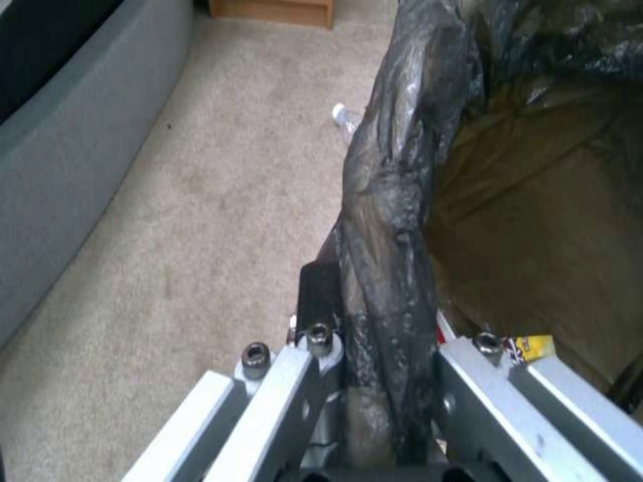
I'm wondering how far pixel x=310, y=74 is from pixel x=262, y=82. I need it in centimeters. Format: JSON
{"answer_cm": 13.2}
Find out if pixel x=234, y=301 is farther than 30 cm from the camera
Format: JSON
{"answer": true}
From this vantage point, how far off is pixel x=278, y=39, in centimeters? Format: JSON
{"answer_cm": 100.1}
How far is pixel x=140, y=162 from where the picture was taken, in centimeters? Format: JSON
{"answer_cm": 71.8}
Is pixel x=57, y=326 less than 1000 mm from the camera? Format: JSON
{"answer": true}
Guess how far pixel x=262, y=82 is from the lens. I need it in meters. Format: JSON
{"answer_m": 0.884}
